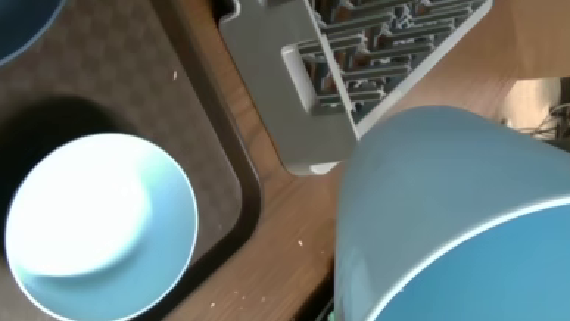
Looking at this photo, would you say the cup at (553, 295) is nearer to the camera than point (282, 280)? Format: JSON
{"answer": true}
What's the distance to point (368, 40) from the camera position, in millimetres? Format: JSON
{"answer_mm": 548}
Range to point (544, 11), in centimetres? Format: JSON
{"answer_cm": 81.8}
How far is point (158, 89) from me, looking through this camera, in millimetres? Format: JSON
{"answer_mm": 382}
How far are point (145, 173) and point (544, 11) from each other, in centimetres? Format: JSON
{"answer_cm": 77.7}
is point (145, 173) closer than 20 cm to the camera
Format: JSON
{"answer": false}
